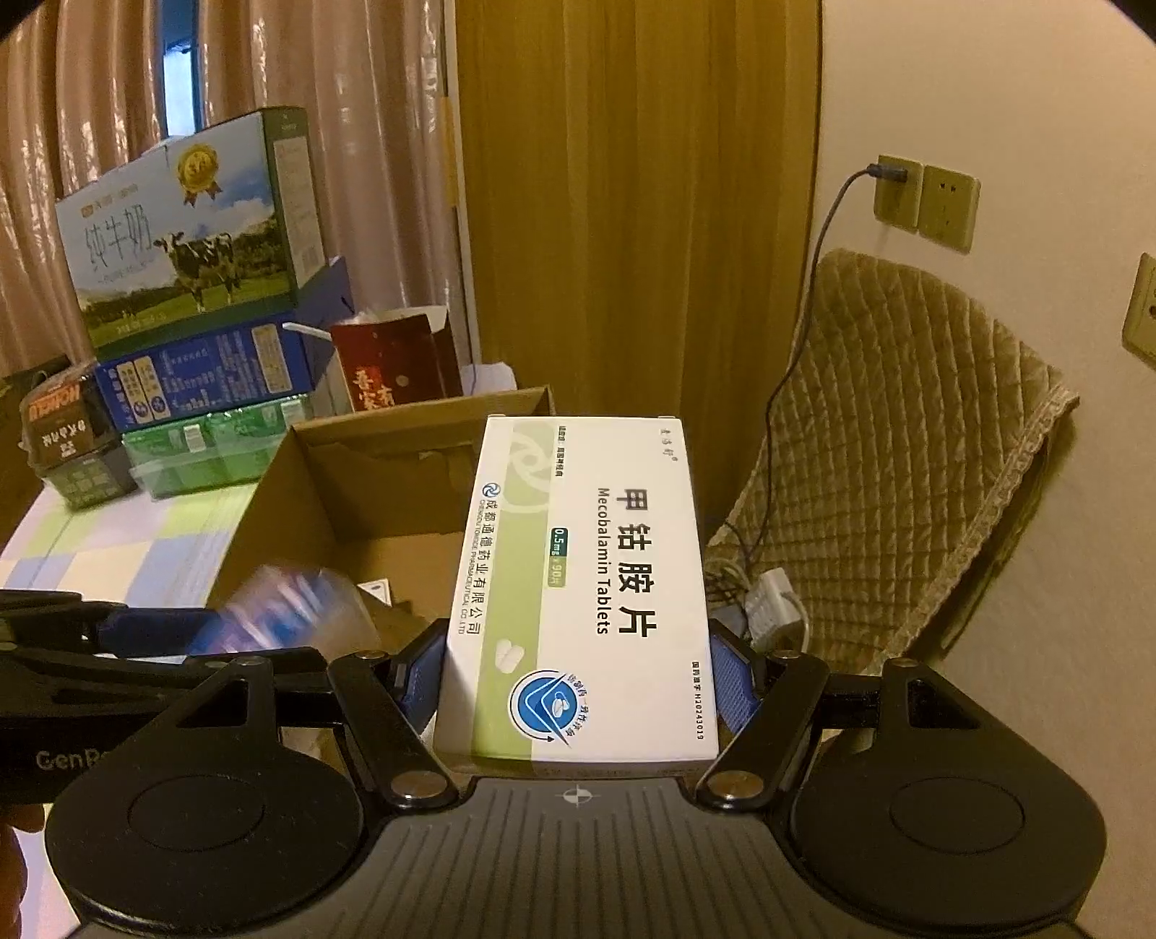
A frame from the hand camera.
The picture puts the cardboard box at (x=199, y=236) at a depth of 14.4 inches.
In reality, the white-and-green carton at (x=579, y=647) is 2.5 inches wide.
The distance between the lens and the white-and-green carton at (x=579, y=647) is 5.0 inches.
